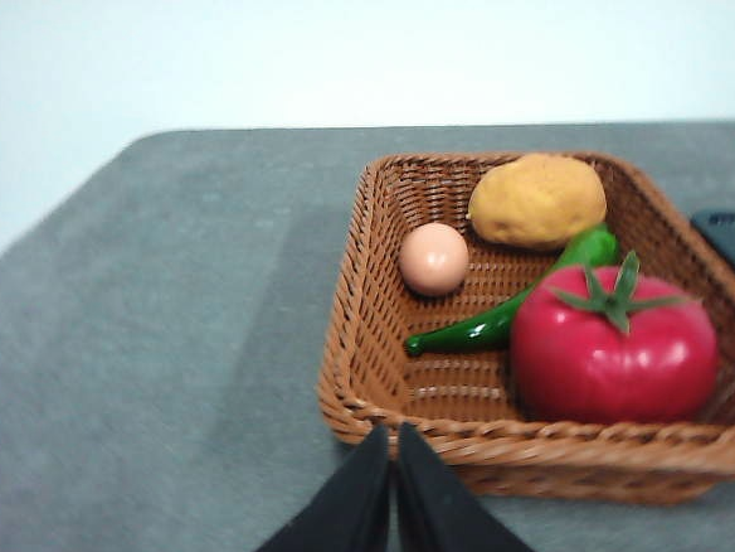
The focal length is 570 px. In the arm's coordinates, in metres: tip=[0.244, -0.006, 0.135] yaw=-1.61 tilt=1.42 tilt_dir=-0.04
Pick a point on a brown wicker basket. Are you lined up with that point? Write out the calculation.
Brown wicker basket: at (359, 315)
Where the gripper would land if it went straight down: below the picture
Error right in the picture ≈ -0.016 m
Error up in the picture ≈ 0.133 m
Picture right, in the arm's axes = (cos(yaw), sin(yaw)) = (cos(-1.61), sin(-1.61)) = (-0.039, -0.999)
Picture up, in the arm's axes = (-sin(yaw), cos(yaw)) = (0.999, -0.039)
Move = error right × picture right + error up × picture up = -0.016 × (-0.039, -0.999) + 0.133 × (0.999, -0.039) = (0.133, 0.011) m
Goal = tip + move = (0.244, -0.006) + (0.133, 0.011) = (0.377, 0.005) m
Length of the move = √(0.133² + 0.011²) = 0.133 m
Lined up (within 0.02 m)? 0.133 ≥ 0.02, so no
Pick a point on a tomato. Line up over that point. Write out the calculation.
Tomato: at (614, 348)
Where the gripper would land if it went straight down: below the picture
Error right in the picture ≈ 0.085 m
Error up in the picture ≈ 0.092 m
Picture right, in the arm's axes = (cos(yaw), sin(yaw)) = (cos(-1.61), sin(-1.61)) = (-0.039, -0.999)
Picture up, in the arm's axes = (-sin(yaw), cos(yaw)) = (0.999, -0.039)
Move = error right × picture right + error up × picture up = 0.085 × (-0.039, -0.999) + 0.092 × (0.999, -0.039) = (0.089, -0.089) m
Goal = tip + move = (0.244, -0.006) + (0.089, -0.089) = (0.333, -0.095) m
Length of the move = √(0.089² + (-0.089)²) = 0.126 m
Lined up before moving (within 0.02 m)? 0.126 ≥ 0.02, so no
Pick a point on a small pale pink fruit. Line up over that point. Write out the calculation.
Small pale pink fruit: at (433, 257)
Where the gripper would land if it went straight down: below the picture
Error right in the picture ≈ 0.024 m
Error up in the picture ≈ 0.216 m
Picture right, in the arm's axes = (cos(yaw), sin(yaw)) = (cos(-1.61), sin(-1.61)) = (-0.039, -0.999)
Picture up, in the arm's axes = (-sin(yaw), cos(yaw)) = (0.999, -0.039)
Move = error right × picture right + error up × picture up = 0.024 × (-0.039, -0.999) + 0.216 × (0.999, -0.039) = (0.215, -0.032) m
Goal = tip + move = (0.244, -0.006) + (0.215, -0.032) = (0.459, -0.038) m
Length of the move = √(0.215² + (-0.032)²) = 0.217 m
Lined up before moving (within 0.02 m)? 0.217 ≥ 0.02, so no
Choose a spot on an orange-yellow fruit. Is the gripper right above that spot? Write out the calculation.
Orange-yellow fruit: at (538, 197)
Where the gripper would land if it went straight down: below the picture
Error right in the picture ≈ 0.094 m
Error up in the picture ≈ 0.264 m
Picture right, in the arm's axes = (cos(yaw), sin(yaw)) = (cos(-1.61), sin(-1.61)) = (-0.039, -0.999)
Picture up, in the arm's axes = (-sin(yaw), cos(yaw)) = (0.999, -0.039)
Move = error right × picture right + error up × picture up = 0.094 × (-0.039, -0.999) + 0.264 × (0.999, -0.039) = (0.260, -0.104) m
Goal = tip + move = (0.244, -0.006) + (0.260, -0.104) = (0.504, -0.110) m
Length of the move = √(0.260² + (-0.104)²) = 0.280 m
Lined up (within 0.02 m)? 0.280 ≥ 0.02, so no
